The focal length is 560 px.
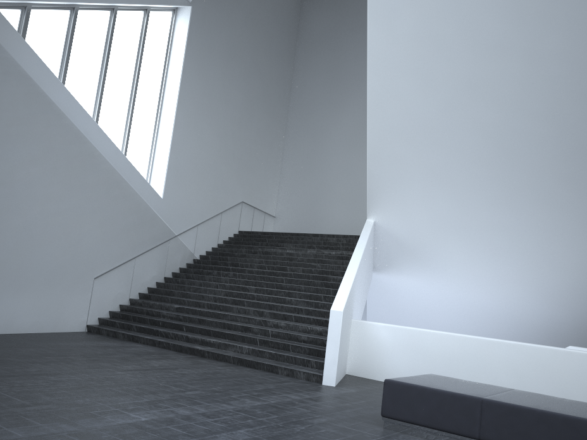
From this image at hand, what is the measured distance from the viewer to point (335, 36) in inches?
943

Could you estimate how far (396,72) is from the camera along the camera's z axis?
1156 centimetres

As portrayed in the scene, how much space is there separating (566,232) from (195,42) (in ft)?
38.5

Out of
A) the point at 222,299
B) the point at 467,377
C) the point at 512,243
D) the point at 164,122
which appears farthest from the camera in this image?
the point at 164,122

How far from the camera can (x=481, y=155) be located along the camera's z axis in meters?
11.6

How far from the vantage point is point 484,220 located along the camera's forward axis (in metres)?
12.7

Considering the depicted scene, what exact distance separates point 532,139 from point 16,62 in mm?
10040

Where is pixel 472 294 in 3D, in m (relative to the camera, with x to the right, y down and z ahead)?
(4.72, 1.98, 14.76)

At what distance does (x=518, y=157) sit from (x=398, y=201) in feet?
12.2

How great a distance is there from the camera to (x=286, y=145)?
24.4 meters

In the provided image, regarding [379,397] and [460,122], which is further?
[460,122]

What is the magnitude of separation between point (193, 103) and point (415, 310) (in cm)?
927

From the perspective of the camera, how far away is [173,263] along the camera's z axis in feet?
55.0

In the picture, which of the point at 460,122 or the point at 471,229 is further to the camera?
the point at 471,229

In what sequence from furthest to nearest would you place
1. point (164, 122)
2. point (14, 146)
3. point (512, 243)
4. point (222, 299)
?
point (164, 122) > point (222, 299) > point (512, 243) > point (14, 146)

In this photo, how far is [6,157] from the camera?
35.8ft

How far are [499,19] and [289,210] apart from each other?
15014mm

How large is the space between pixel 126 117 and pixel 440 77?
27.8ft

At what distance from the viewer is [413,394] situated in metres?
6.40

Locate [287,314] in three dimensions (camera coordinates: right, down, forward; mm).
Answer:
(-131, 2068, 12264)

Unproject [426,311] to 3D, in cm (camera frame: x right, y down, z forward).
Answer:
(397, 274, 1666)

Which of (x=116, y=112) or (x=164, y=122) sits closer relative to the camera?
(x=116, y=112)

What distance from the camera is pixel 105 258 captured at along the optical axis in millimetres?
13869
